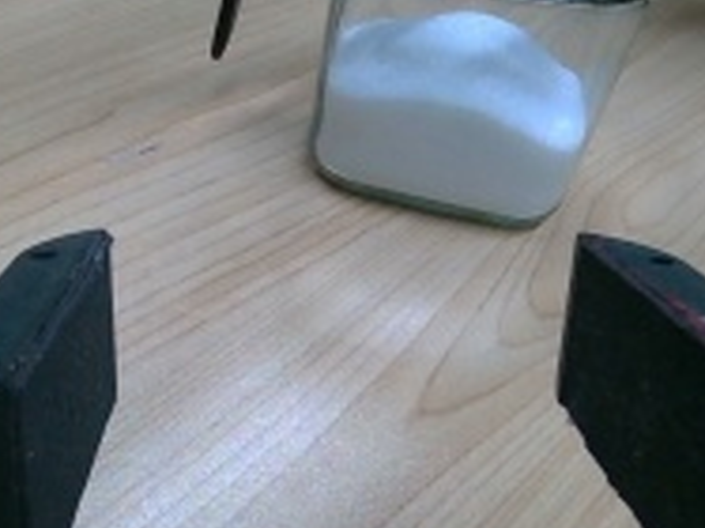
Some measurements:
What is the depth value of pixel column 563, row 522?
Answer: I'd say 16.1 cm.
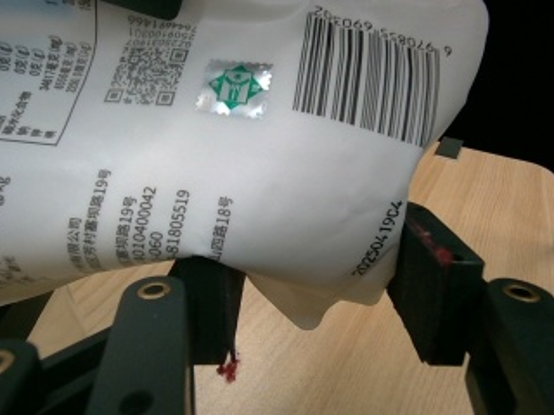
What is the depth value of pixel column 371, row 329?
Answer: I'd say 19.5 cm.
